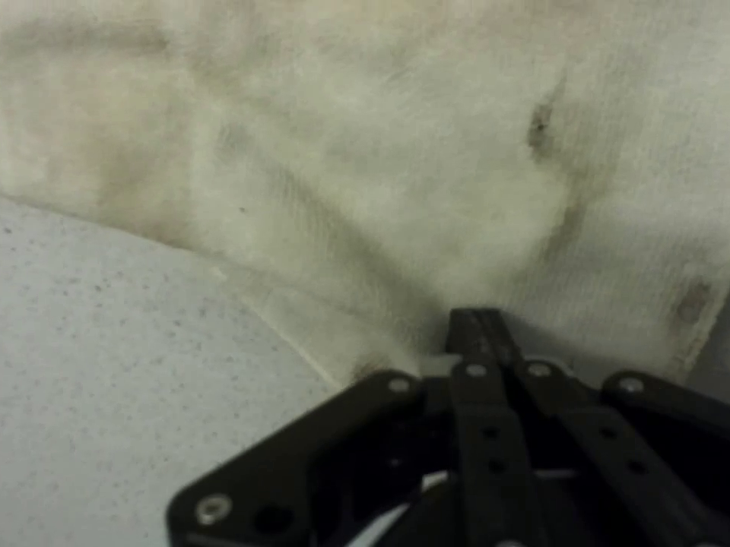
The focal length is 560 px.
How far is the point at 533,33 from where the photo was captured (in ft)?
0.46

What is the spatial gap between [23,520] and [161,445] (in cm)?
9.9

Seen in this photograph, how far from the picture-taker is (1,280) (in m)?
0.22

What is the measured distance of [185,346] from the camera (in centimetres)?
20.5

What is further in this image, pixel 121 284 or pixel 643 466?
pixel 121 284

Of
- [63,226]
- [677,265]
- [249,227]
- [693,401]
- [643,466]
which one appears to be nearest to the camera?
[643,466]

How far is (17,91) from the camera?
18.2cm

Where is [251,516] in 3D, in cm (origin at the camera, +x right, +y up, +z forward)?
(-1.7, -3.7, 8.5)

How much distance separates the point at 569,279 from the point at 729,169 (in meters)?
0.05

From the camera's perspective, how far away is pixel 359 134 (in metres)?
0.16

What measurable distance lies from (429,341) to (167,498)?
0.453ft

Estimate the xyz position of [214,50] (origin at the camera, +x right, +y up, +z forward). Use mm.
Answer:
(-44, 65, 163)

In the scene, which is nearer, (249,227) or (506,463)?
(506,463)

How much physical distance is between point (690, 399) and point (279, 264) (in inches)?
4.61

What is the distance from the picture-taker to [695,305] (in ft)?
0.49

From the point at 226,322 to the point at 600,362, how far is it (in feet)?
0.40

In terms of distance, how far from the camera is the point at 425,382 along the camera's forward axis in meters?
0.13

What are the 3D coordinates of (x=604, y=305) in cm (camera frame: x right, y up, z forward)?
(6.6, -0.9, 15.4)

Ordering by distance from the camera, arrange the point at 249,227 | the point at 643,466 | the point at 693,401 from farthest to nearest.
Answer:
the point at 249,227
the point at 693,401
the point at 643,466

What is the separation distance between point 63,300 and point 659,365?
0.677 ft

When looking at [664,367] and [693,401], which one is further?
[664,367]

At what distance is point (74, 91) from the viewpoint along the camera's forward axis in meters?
0.18

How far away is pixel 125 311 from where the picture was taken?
0.21 meters
